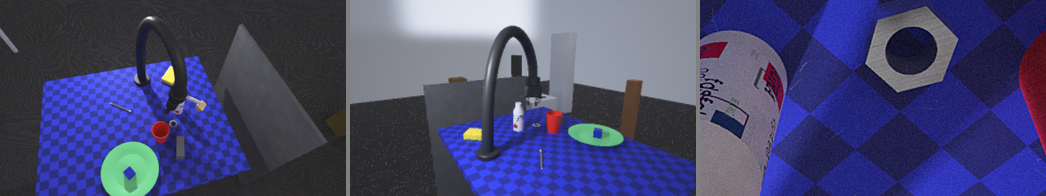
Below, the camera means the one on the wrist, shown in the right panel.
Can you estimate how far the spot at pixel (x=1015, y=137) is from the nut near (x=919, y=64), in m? Estimated: 0.081m.
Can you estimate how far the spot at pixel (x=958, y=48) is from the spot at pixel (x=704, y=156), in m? Estimated: 0.143m.
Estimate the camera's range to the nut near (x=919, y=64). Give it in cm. That's 23.3cm.
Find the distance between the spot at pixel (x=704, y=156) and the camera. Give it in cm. Depth: 14.8cm.
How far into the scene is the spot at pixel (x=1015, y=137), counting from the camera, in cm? It's roughly 27.1cm from the lens.
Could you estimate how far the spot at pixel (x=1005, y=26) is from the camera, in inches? The spot at pixel (x=1005, y=26) sits about 9.4in away.
